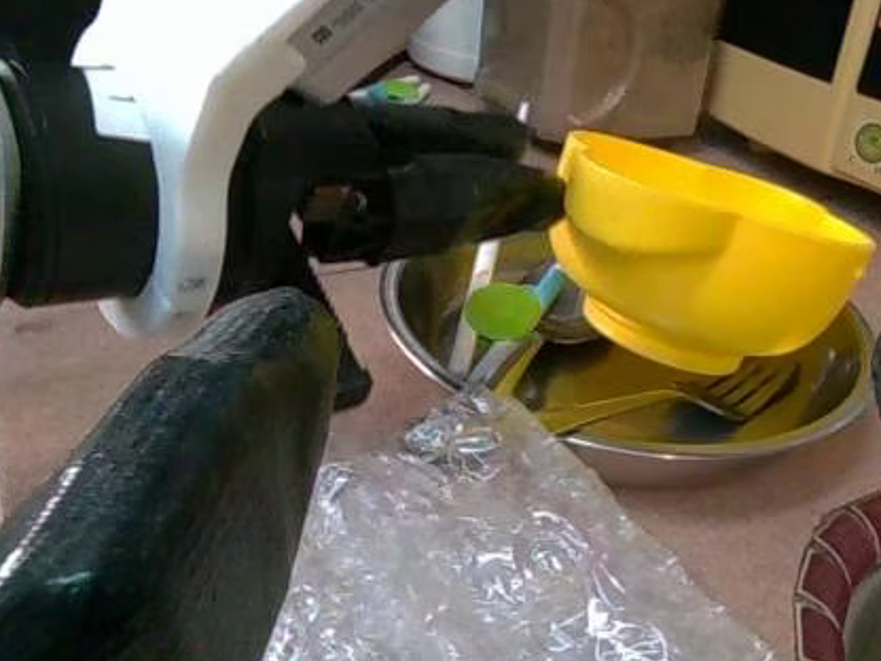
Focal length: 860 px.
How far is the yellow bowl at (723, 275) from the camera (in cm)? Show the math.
Actual span ≈ 8.7 cm
Opposite edges: (557, 225), (839, 310)
Span in the image = √((839 - 557)² + (310 - 225)²) = 295 px
Depth = focal length · actual span / span in the image = 860 · 8.7 / 295 = 25.4 cm
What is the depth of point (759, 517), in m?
0.24
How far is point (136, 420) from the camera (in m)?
0.07
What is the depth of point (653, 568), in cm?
16.7
